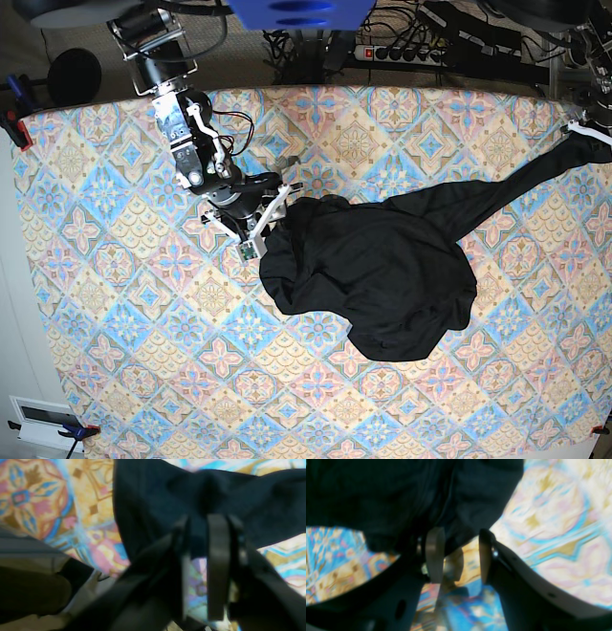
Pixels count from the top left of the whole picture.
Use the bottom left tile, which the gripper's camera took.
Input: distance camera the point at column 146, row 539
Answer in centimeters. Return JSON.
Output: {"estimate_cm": 20.0}
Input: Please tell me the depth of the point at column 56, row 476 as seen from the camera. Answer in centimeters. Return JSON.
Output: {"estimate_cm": 23.6}
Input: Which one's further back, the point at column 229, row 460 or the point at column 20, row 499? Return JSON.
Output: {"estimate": "point at column 20, row 499"}
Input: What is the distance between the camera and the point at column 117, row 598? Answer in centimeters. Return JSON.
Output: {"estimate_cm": 7.4}
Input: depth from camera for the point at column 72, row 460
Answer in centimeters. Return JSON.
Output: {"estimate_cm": 23.3}
